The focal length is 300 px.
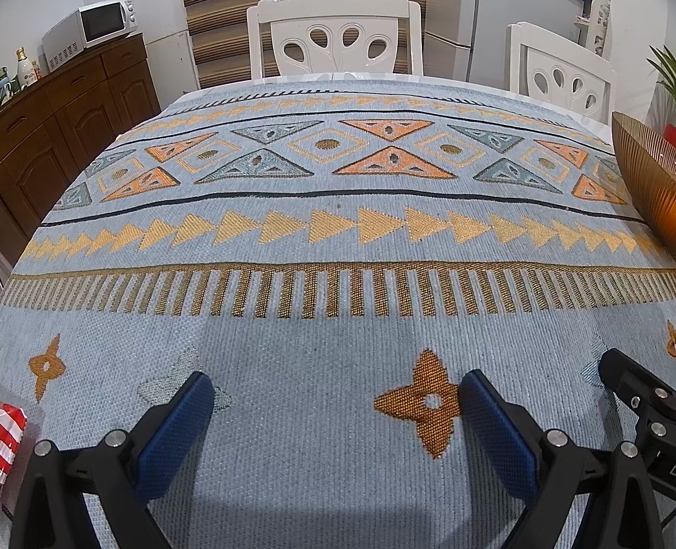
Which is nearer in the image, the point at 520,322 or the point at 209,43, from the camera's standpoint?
the point at 520,322

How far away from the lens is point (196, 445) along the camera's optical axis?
0.094 m

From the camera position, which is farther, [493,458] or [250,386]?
[250,386]

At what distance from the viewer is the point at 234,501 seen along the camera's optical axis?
81 mm

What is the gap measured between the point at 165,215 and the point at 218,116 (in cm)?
16.9

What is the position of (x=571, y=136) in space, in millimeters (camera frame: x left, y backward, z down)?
(-291, -268, -178)

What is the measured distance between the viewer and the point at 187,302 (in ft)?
0.441

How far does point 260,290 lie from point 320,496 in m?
0.093

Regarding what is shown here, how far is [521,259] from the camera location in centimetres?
15.0

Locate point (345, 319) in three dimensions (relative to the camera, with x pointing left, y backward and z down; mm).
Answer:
(-3, -129, 19)

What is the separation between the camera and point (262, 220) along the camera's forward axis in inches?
6.72

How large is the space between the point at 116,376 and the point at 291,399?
86mm

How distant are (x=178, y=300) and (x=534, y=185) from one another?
259 millimetres

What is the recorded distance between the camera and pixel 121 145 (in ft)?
0.881

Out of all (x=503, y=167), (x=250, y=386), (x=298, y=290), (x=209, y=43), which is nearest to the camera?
(x=250, y=386)

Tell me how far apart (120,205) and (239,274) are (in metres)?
0.143

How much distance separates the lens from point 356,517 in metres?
0.079

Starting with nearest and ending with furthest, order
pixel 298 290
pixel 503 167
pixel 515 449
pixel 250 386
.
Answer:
pixel 515 449 < pixel 250 386 < pixel 298 290 < pixel 503 167

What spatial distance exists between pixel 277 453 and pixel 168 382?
5.6 cm

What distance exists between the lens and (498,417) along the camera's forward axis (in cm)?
7.6

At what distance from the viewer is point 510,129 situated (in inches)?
10.21

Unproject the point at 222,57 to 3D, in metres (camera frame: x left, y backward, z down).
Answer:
(0.657, -1.332, -1.262)

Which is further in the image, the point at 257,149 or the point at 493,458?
the point at 257,149
